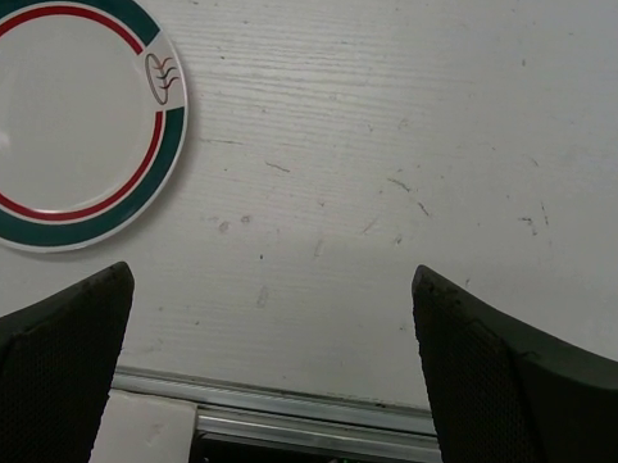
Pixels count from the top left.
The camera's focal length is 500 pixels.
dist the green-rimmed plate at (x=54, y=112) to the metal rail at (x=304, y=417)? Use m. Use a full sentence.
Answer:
A string stretched from the green-rimmed plate at (x=54, y=112) to the metal rail at (x=304, y=417) would measure 0.262 meters.
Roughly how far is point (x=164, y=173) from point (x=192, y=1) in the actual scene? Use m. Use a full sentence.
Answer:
The direct distance between point (x=164, y=173) and point (x=192, y=1) works out to 0.118 meters.
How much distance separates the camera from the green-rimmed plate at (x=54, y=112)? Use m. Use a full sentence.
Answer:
Seen from the camera, the green-rimmed plate at (x=54, y=112) lies at a depth of 0.328 meters.
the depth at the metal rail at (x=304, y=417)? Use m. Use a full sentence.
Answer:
The z-distance from the camera to the metal rail at (x=304, y=417) is 0.328 meters.
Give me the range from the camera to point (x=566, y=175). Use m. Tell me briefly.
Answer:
The distance from the camera to point (x=566, y=175) is 0.327 meters.
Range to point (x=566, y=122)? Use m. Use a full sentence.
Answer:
From where the picture was taken, point (x=566, y=122) is about 0.328 meters away.
